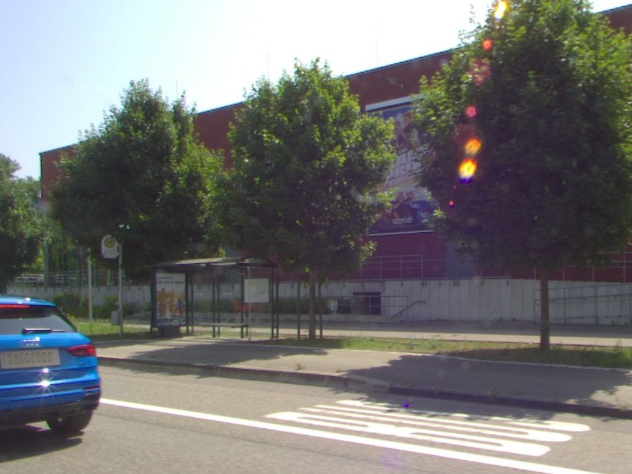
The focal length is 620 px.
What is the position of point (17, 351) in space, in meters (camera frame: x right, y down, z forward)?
(-2.92, 1.12, 6.68)

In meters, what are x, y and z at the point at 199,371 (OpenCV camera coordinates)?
(-2.47, 2.83, 13.83)

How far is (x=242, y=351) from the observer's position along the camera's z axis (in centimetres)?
1596

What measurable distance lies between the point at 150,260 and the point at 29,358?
52.7 feet

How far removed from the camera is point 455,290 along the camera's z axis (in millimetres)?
26124

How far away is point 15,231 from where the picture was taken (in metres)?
33.4

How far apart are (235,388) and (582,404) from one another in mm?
6113

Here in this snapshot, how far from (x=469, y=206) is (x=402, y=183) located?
1779 cm

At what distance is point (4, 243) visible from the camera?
109ft

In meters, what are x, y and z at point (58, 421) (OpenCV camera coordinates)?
(-2.98, 2.10, 7.71)

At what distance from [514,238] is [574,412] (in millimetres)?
4946

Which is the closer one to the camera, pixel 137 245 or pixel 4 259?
pixel 137 245

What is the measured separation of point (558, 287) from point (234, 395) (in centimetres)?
1657

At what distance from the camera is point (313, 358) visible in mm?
13776

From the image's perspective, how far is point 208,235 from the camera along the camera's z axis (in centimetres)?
2316

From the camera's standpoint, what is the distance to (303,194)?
688 inches

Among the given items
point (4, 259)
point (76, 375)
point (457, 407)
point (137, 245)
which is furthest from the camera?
point (4, 259)

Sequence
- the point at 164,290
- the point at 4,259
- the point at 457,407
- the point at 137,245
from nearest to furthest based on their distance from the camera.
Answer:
1. the point at 457,407
2. the point at 164,290
3. the point at 137,245
4. the point at 4,259

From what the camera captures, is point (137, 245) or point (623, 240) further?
point (137, 245)

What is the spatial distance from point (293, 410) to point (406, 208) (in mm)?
22172

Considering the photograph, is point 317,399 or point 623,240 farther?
point 623,240

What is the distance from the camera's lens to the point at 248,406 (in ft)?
30.1

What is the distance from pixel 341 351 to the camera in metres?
15.1
